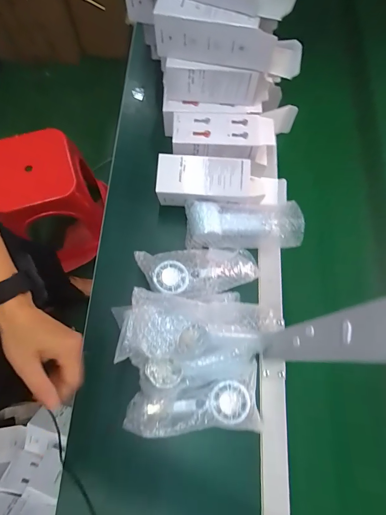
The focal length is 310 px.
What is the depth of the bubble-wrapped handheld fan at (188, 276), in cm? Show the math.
Edges: (140, 270), (258, 267)
True span: about 19.9 cm
Span in pixels = sqrt((258 - 140)^2 + (270 - 267)^2) = 118 px
Depth = focal length * true span / span in pixels = 310 * 19.9 / 118 = 52.3 cm
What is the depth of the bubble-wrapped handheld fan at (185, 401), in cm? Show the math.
Edges: (122, 424), (259, 414)
True span: about 20.0 cm
Span in pixels = sqrt((259 - 122)^2 + (424 - 414)^2) = 137 px
Depth = focal length * true span / span in pixels = 310 * 20.0 / 137 = 45.3 cm
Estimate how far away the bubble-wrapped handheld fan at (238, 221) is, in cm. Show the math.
Edges: (186, 225), (305, 225)
True span: about 21.2 cm
Span in pixels = 305 - 186 = 119 px
Depth = focal length * true span / span in pixels = 310 * 21.2 / 119 = 55.2 cm
